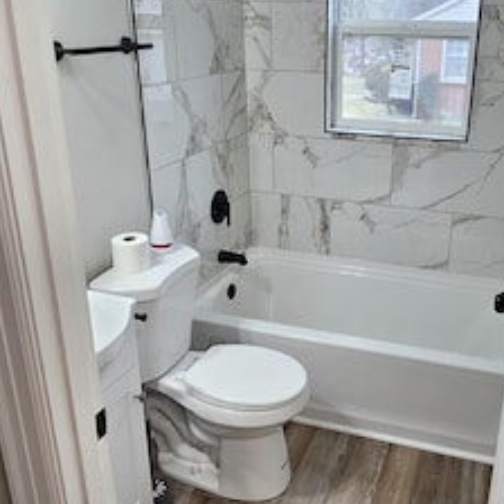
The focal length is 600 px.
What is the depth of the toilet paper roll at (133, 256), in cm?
177.6
